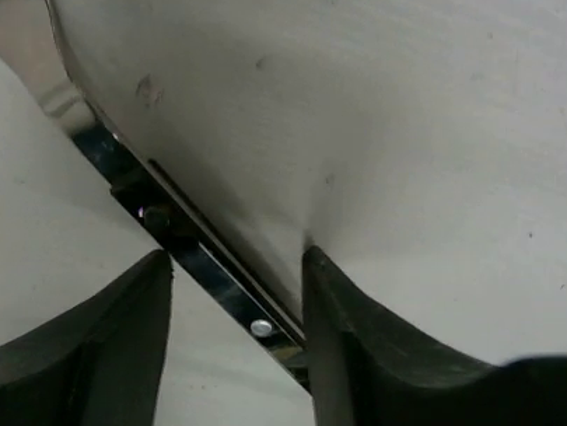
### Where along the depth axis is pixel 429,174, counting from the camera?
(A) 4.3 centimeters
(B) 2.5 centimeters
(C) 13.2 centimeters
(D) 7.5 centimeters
C

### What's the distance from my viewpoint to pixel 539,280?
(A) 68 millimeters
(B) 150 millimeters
B

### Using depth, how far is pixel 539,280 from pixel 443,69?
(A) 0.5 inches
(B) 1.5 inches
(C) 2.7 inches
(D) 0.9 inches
C

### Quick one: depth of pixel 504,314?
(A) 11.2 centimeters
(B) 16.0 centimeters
B

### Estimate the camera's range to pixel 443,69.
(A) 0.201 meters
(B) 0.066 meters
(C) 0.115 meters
C

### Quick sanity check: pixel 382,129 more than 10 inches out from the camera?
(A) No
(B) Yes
A

